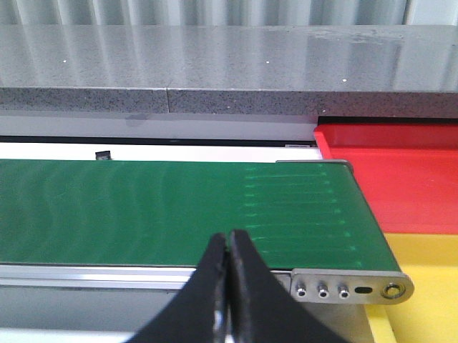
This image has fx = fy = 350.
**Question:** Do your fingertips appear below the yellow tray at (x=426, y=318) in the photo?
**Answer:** no

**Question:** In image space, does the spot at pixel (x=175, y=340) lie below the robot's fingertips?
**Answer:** yes

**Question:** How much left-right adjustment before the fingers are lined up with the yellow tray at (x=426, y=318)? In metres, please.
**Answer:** 0.155 metres to the right

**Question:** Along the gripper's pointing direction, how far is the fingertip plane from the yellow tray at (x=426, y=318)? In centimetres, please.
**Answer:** 12.5 centimetres

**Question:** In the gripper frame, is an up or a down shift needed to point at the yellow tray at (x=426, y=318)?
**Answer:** down

